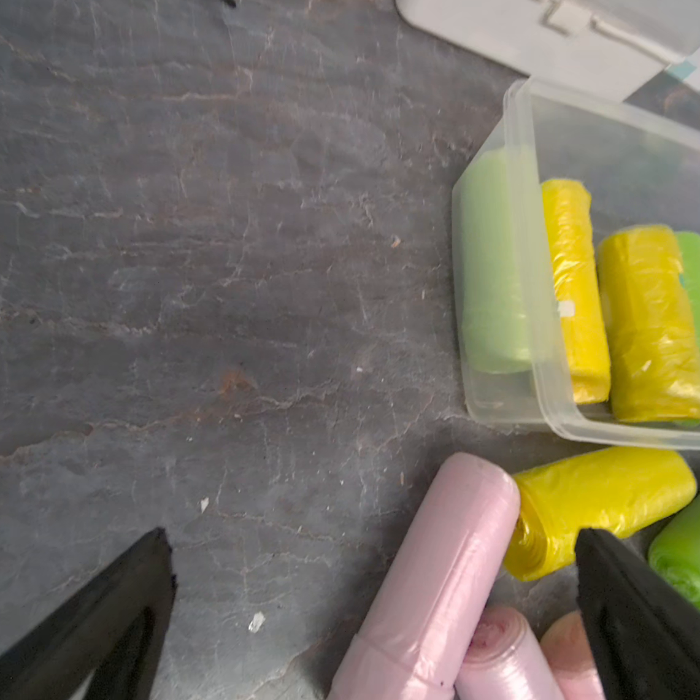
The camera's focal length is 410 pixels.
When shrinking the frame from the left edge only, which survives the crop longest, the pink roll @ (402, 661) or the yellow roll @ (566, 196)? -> the yellow roll
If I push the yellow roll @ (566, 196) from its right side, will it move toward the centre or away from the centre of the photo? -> toward the centre
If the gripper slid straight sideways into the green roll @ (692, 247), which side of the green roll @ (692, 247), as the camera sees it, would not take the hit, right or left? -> right
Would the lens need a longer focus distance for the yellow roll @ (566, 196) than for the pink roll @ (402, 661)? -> yes
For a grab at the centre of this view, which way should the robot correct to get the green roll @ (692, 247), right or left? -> right
